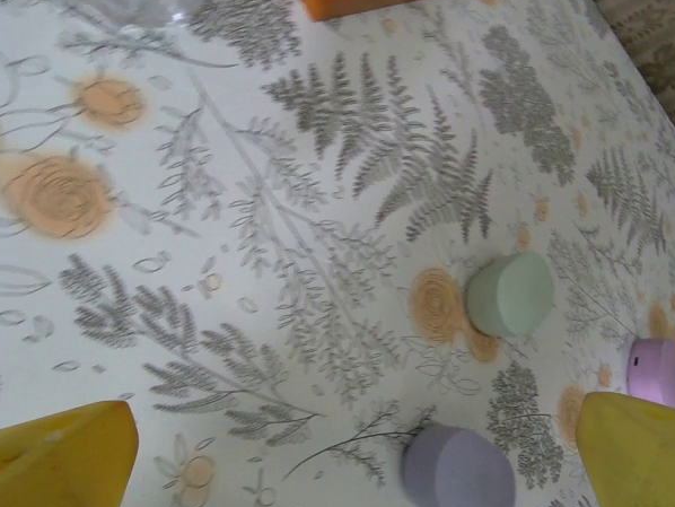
The depth of the spot at pixel (19, 373) is 131 millimetres.
The range from the camera to the spot at pixel (121, 128) is 159 millimetres.
Seen from the camera, of the spot at pixel (148, 270) and the pink case near (656, 372) the further one is the pink case near (656, 372).
In camera coordinates, the spot at pixel (198, 113) has a depth of 177 millimetres.
From the camera's viewpoint, the closer of the spot at pixel (645, 181) and the spot at pixel (599, 457) is the spot at pixel (599, 457).
From the spot at pixel (198, 113) to the pink case near (656, 372) it is 365 millimetres.
